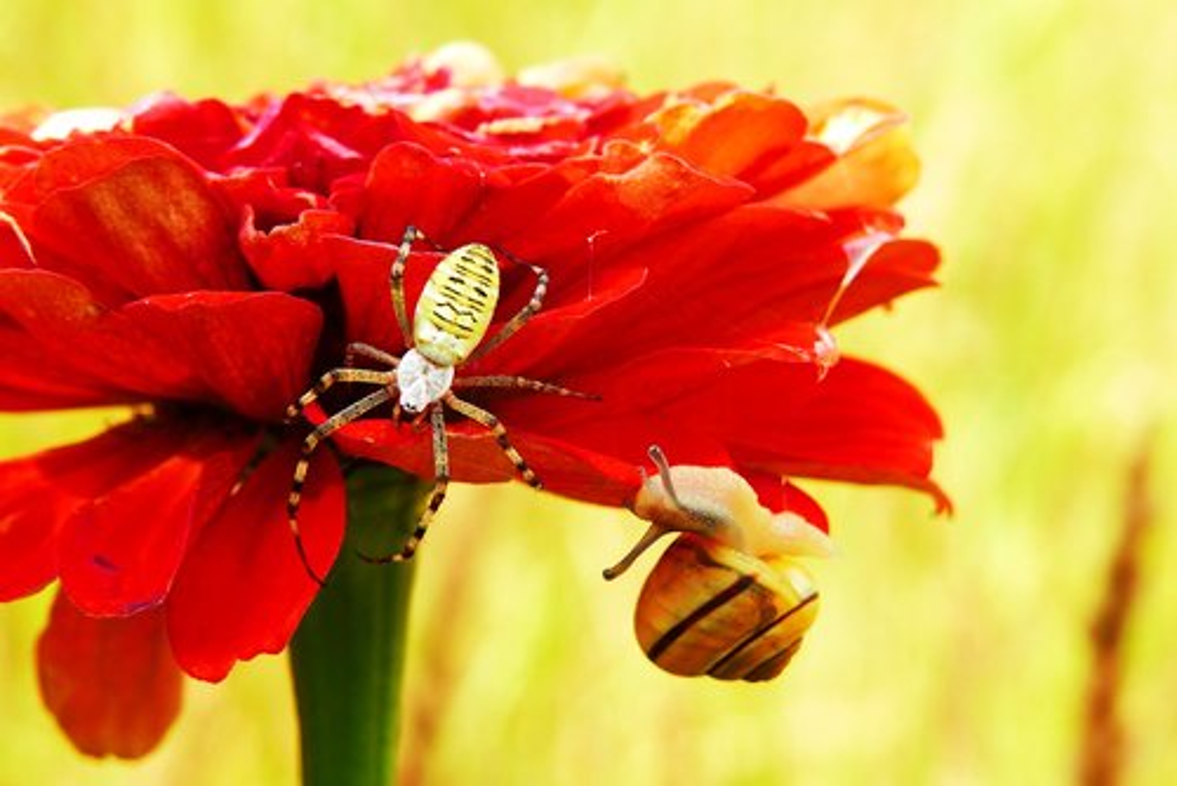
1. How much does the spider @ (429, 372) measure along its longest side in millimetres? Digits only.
37
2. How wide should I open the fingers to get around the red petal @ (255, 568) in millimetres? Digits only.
13
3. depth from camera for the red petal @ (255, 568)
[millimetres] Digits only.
292
